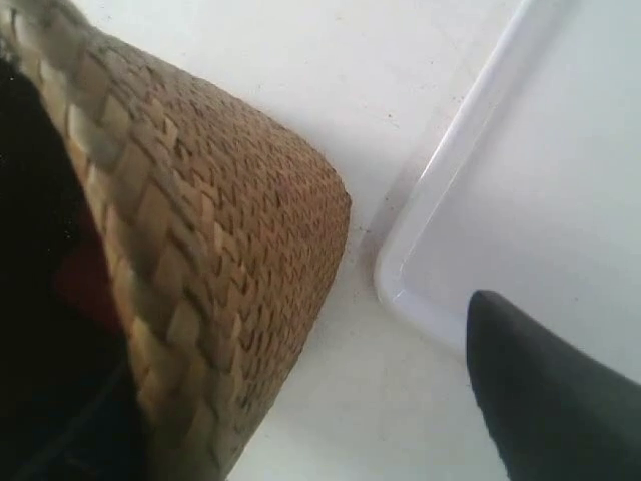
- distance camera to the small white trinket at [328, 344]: no small white trinket in this image
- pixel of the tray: [562, 149]
